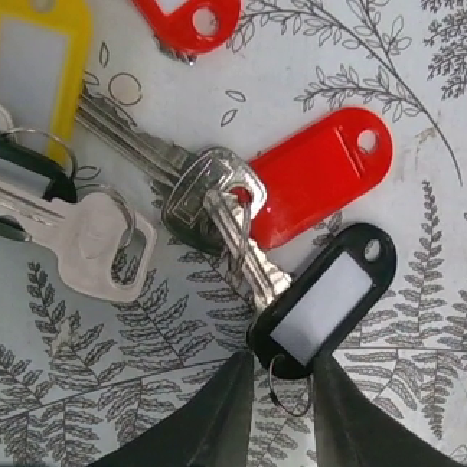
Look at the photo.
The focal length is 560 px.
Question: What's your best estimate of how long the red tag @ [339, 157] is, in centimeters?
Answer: It measures roughly 3.7 cm.

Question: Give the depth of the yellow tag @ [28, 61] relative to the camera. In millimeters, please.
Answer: Depth: 119 mm.

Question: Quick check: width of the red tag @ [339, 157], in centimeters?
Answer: Something like 2.1 cm.

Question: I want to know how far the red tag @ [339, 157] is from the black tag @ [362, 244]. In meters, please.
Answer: Close to 0.023 m.

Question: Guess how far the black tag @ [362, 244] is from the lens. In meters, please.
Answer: Roughly 0.149 m from the viewpoint.

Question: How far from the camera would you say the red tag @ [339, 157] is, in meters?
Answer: Close to 0.143 m.

